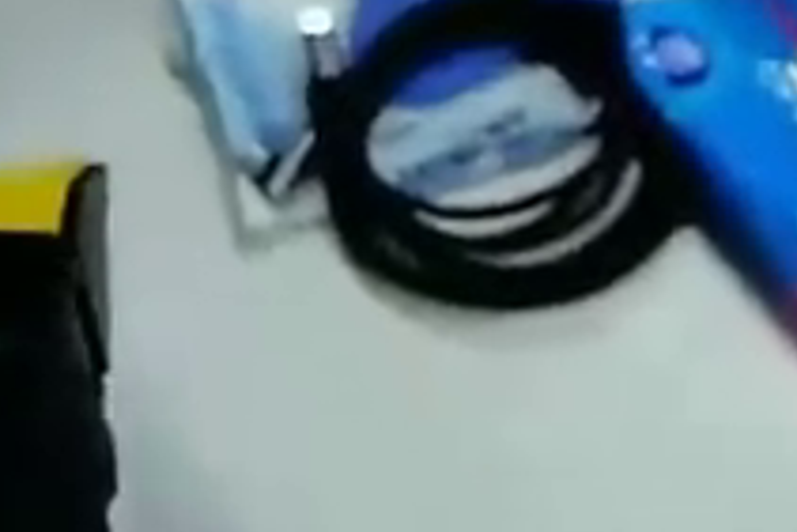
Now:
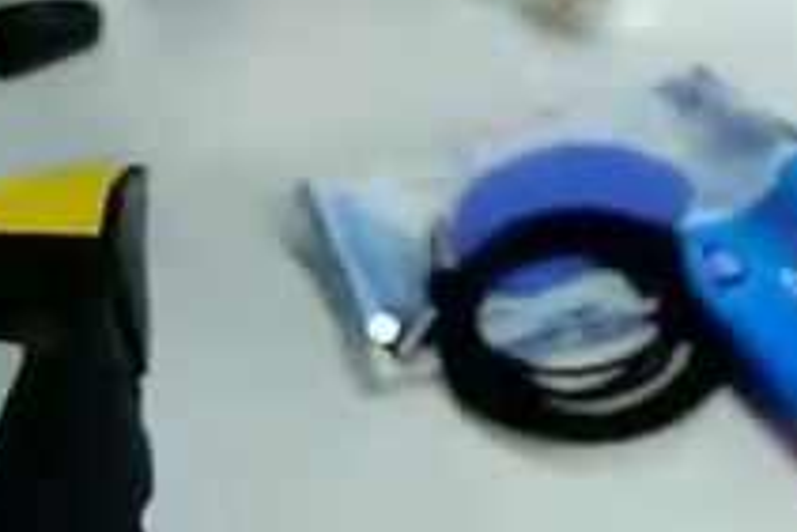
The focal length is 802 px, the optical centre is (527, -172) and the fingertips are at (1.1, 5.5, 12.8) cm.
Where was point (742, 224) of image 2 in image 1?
out of view
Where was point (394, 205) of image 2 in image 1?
out of view
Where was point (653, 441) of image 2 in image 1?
[596, 305]
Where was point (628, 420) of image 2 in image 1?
[563, 278]
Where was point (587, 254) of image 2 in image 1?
[511, 46]
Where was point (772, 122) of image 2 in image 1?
out of view
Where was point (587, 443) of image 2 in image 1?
[511, 309]
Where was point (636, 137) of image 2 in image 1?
out of view
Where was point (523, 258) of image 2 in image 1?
[429, 56]
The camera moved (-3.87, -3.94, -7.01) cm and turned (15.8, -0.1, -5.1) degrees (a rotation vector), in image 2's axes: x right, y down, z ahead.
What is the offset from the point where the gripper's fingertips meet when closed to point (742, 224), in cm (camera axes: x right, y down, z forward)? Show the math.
In image 1: out of view, so can't triangulate
Depth ~ 27.7 cm
Right of the camera ~ 8.4 cm
Down from the camera ~ 15.4 cm
Offset = (right, down, depth) - fingertips = (8.4, 15.4, 27.7) - (1.1, 5.5, 12.8) = (7.3, 9.9, 14.9) cm
Between the fingers? no
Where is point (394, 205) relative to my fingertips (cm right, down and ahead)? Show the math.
In image 1: out of view, so can't triangulate
Depth ~ 32.2 cm
Right of the camera ~ -5.8 cm
Down from the camera ~ 16.6 cm
Offset = (right, down, depth) - fingertips = (-5.8, 16.6, 32.2) - (1.1, 5.5, 12.8) = (-6.9, 11.1, 19.4) cm
Between the fingers? no
